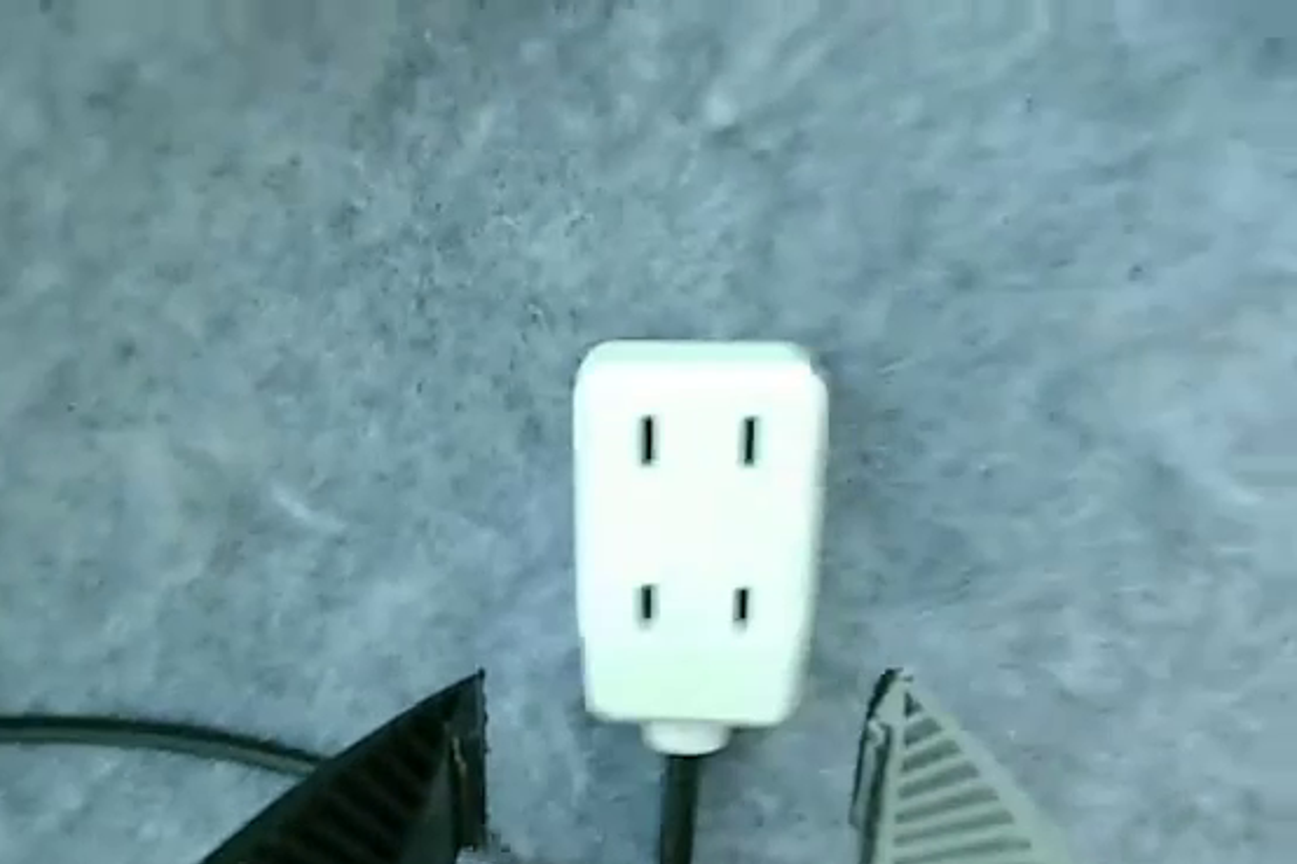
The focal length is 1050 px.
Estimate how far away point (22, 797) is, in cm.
17.6
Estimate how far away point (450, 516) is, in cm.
15.3
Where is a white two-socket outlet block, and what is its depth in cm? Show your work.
Position in the image: (703, 535)
Edges: (690, 721), (702, 342)
Size in the image = sqrt((702 - 690)^2 + (721 - 342)^2) = 379 px
Physical size ≈ 5.0 cm
Distance = focal length * physical size / size in the image = 1050 * 5.0 / 379 = 13.9 cm
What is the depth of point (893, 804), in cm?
10.2
